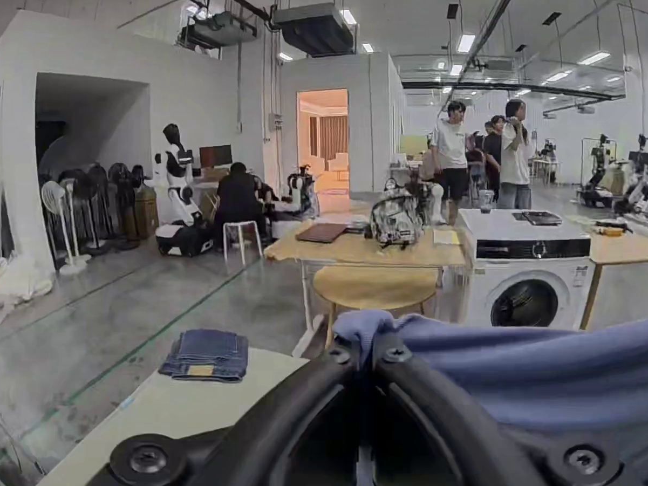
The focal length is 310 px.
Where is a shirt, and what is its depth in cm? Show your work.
Position in the image: (448, 142)
Edges: (448, 122), (450, 168)
Apparent span = sqrt((450 - 448)^2 + (168 - 122)^2) = 46 px
Real span ≈ 56.8 cm
Depth = focal length * real span / apparent span = 310 * 56.8 / 46 = 382.8 cm
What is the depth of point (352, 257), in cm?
142.3
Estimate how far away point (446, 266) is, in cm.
129.4
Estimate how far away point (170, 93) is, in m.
4.232
